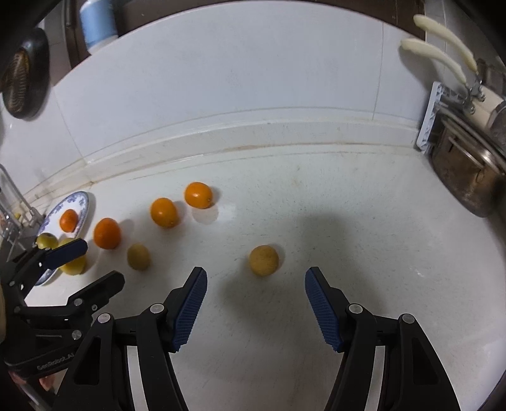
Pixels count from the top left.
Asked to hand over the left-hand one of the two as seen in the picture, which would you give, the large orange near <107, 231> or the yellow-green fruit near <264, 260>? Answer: the large orange
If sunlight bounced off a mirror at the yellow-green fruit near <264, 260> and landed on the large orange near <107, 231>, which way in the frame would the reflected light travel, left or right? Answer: left
